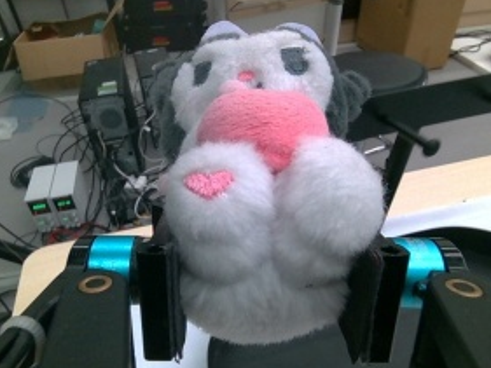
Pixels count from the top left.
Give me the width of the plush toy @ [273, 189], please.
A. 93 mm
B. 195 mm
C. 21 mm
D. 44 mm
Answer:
D
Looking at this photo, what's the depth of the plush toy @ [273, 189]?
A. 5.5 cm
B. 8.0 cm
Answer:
B
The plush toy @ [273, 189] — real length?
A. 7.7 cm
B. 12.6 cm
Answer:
A
